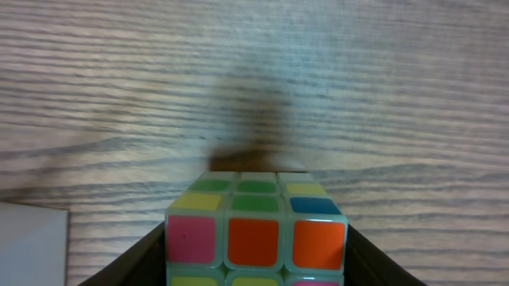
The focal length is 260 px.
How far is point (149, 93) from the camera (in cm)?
13.5
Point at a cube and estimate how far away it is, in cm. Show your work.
Location: (255, 210)
Opposite edges: (253, 269), (255, 195)
Apparent span = sqrt((255 - 253)^2 + (269 - 195)^2) = 74 px
True span: about 2.3 cm
Distance = focal length * true span / apparent span = 260 * 2.3 / 74 = 8.1 cm
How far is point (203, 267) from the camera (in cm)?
7.9
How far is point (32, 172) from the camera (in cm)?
14.2
